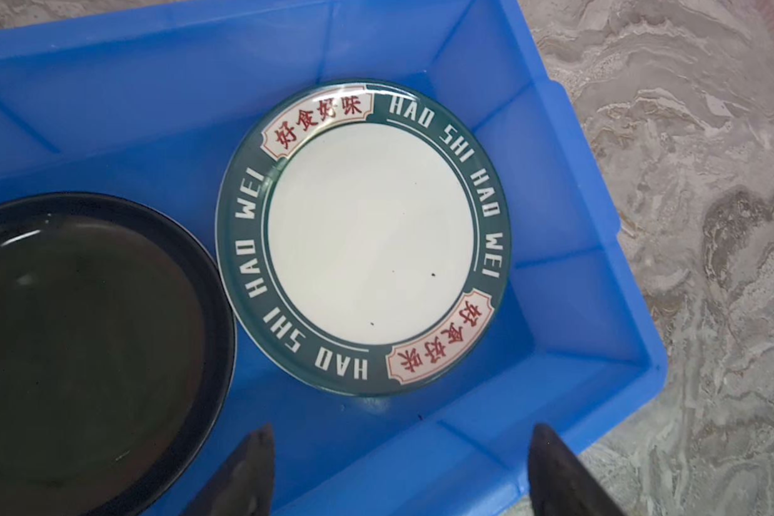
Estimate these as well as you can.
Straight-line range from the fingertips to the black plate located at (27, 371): 20.1 centimetres.
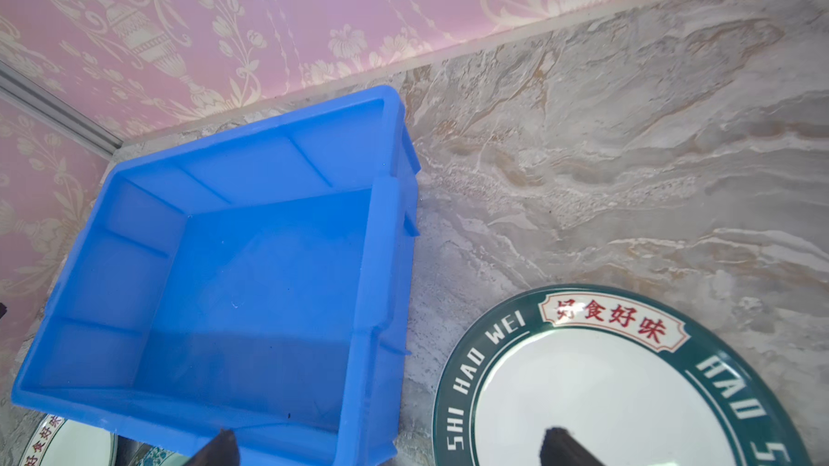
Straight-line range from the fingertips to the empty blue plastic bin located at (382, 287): 8.9 centimetres.
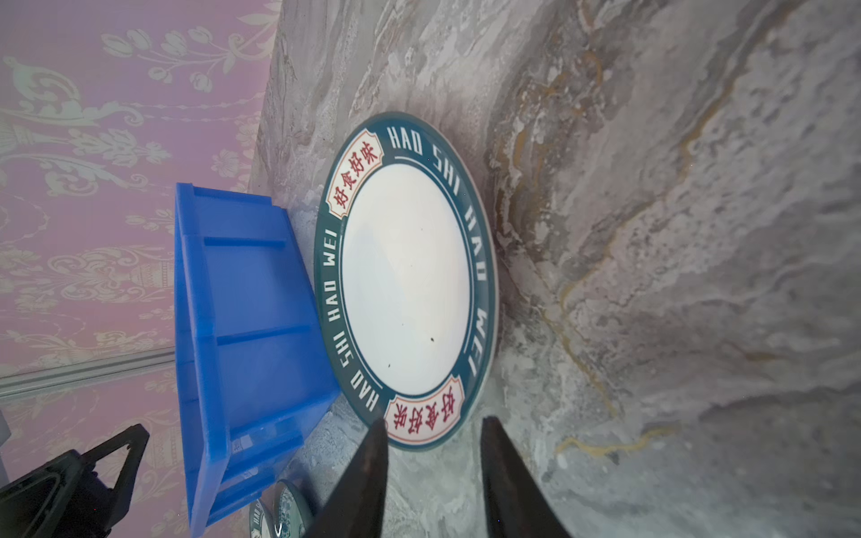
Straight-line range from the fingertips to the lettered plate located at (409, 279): 9.8 centimetres.
